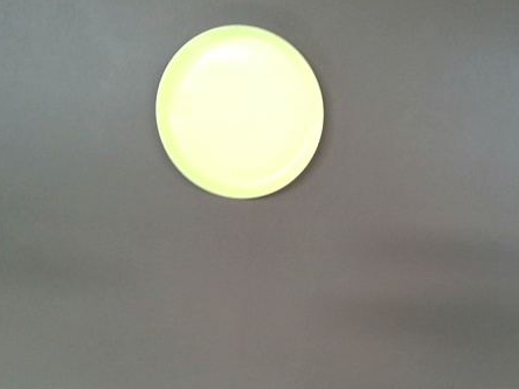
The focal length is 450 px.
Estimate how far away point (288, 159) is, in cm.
52.3
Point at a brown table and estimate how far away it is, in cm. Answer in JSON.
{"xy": [491, 255], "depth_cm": 55.8}
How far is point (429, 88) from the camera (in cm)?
51.2
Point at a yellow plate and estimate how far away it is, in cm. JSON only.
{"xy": [240, 112], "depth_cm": 51.2}
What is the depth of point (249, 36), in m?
0.488
